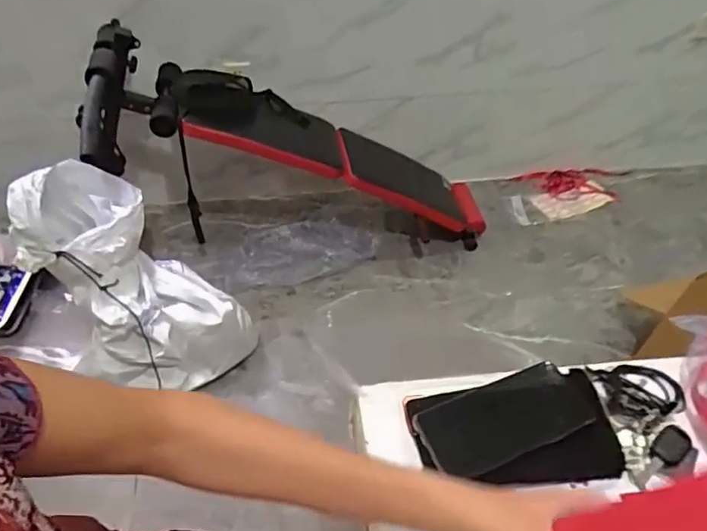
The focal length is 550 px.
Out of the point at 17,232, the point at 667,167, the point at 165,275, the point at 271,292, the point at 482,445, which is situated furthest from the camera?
the point at 667,167

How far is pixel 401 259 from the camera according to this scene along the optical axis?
1.89 metres

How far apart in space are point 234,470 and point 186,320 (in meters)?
1.13

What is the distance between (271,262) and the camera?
181.2 cm

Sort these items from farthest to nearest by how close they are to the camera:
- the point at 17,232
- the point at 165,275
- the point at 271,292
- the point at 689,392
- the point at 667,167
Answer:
1. the point at 667,167
2. the point at 271,292
3. the point at 165,275
4. the point at 17,232
5. the point at 689,392

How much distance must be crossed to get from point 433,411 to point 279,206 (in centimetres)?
166.0

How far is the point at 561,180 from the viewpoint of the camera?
6.897 ft

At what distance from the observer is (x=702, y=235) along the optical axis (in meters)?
1.96

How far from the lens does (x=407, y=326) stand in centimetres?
175.8

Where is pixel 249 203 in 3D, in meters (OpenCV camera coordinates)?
(-0.399, -0.237, 2.096)

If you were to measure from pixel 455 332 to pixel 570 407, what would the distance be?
117.4 cm

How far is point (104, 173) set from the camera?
1584 millimetres

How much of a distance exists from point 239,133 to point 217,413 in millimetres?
1285

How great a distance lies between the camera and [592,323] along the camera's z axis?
5.651 ft

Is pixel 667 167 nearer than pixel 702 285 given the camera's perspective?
No

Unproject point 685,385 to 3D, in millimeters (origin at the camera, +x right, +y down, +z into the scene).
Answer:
(362, 132, 622)

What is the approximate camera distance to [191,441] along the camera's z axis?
0.38 meters

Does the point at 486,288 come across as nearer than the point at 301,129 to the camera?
No

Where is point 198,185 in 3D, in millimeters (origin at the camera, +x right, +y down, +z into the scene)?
(-569, -290, 1995)

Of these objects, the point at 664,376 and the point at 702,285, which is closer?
the point at 664,376

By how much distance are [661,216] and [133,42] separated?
71.21 inches

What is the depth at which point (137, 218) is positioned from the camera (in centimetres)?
156.2

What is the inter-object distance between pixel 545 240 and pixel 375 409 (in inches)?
59.82
